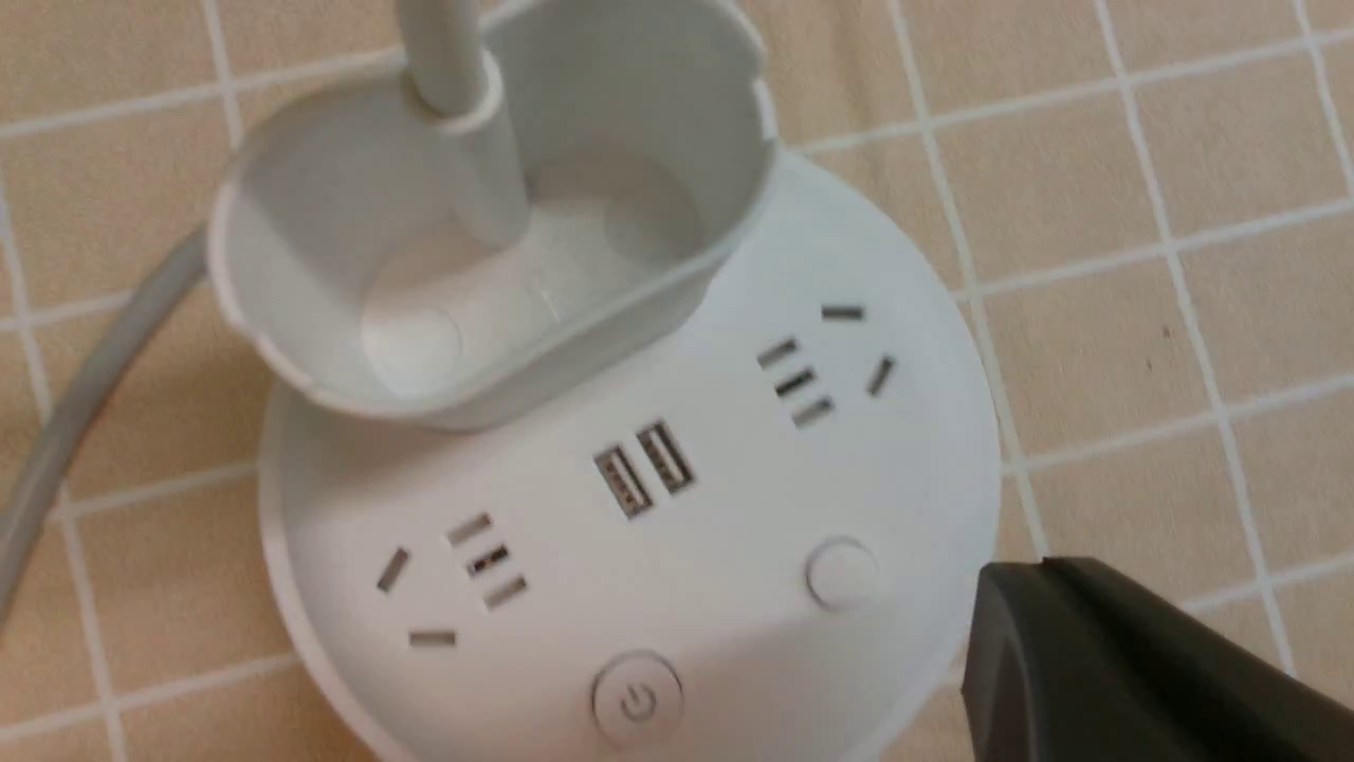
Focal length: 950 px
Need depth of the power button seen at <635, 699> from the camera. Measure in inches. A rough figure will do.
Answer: 6 inches or so.
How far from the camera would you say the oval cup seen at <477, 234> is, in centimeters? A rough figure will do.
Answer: 16 centimeters, roughly.
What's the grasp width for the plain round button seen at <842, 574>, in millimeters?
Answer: Roughly 12 millimeters.
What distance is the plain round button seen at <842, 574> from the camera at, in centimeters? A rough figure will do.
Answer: Roughly 16 centimeters from the viewpoint.
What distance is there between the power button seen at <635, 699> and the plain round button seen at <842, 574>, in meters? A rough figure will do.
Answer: Straight line: 0.04 meters.
